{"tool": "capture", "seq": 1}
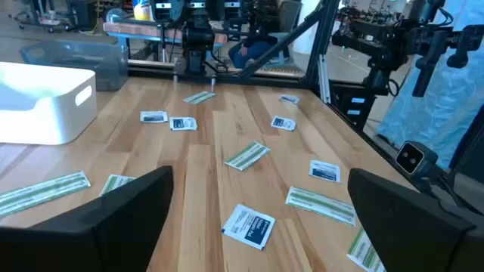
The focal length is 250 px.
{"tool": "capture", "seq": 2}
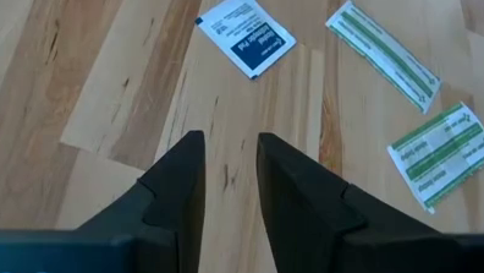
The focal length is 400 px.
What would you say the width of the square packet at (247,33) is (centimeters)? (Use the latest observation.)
5.1 cm
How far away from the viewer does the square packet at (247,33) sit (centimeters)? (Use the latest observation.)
24.7 cm
